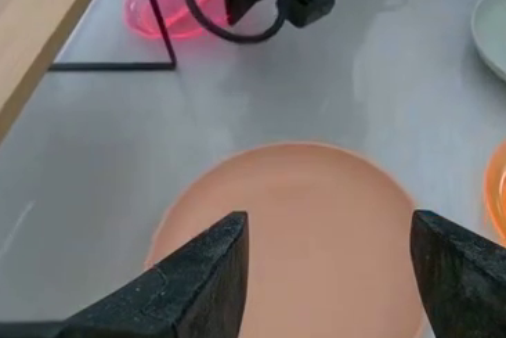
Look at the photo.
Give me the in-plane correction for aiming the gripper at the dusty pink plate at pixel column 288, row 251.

Move 13 mm to the left and 124 mm down to align with the dusty pink plate at pixel column 288, row 251.

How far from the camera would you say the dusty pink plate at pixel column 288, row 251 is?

Depth: 338 mm.

